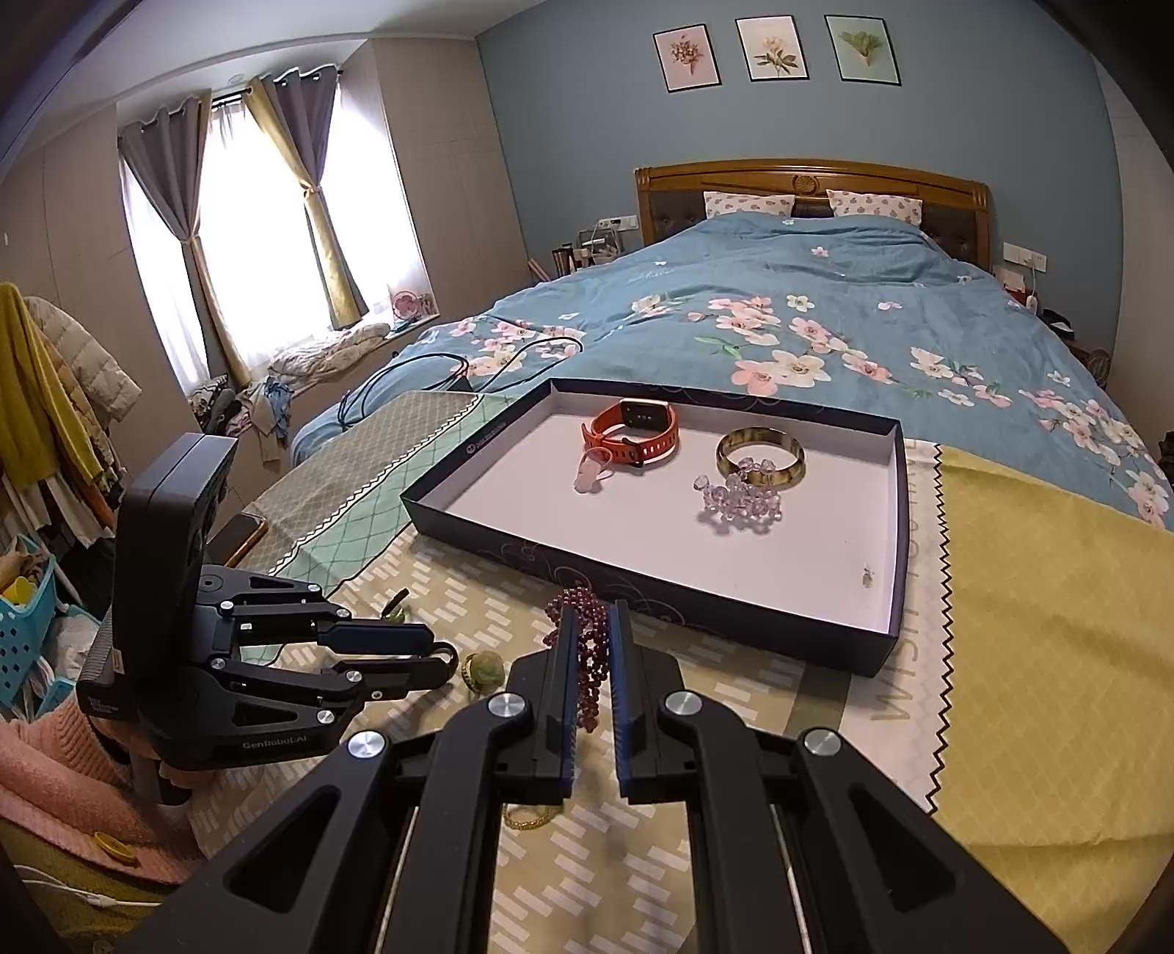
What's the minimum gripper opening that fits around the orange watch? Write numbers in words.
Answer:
seven centimetres
